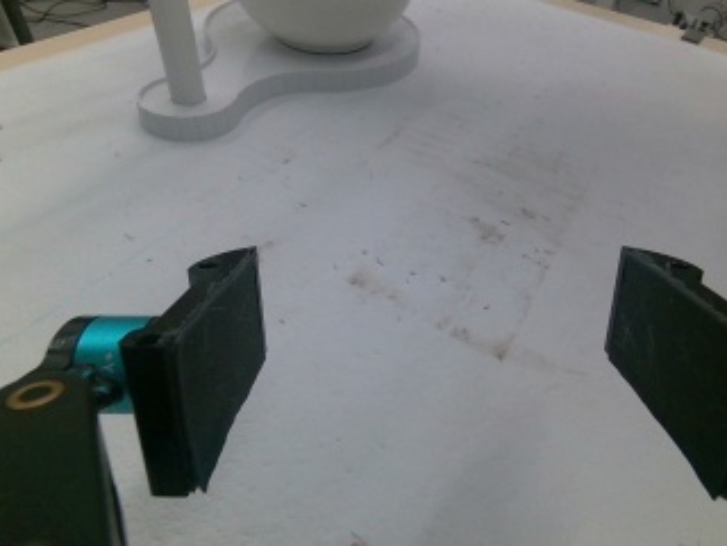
Prompt: which of pixel <489, 442> and pixel <251, 42> does the camera see from farther away
Response: pixel <251, 42>

Prompt: Which is nearer to the camera, would you say: pixel <448, 80> or pixel <444, 481>?
Response: pixel <444, 481>

Prompt: How much more depth does pixel <387, 201> have than pixel <498, 476>? Report lengths in m.
Response: 0.102 m

Prompt: Tell me the distance from the camera to pixel <323, 415>. Report lengths in m.
Response: 0.177 m

Prompt: How far does pixel <448, 80> sit from pixel <387, 201>? Report lengths in m.
Response: 0.164 m

